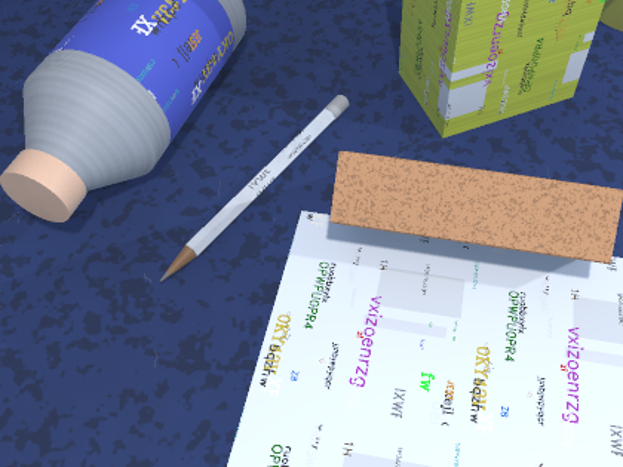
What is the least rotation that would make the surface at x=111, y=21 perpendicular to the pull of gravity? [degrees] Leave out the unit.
0
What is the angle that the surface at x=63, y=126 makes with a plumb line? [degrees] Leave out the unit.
54
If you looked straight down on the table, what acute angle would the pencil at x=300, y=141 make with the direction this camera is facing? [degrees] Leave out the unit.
42
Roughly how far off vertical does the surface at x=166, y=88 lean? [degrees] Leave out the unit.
23
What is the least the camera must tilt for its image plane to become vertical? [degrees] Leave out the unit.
54
